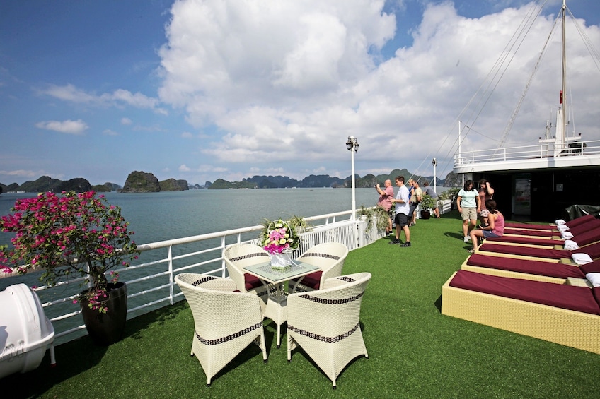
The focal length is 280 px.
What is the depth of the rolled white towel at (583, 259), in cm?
432.0
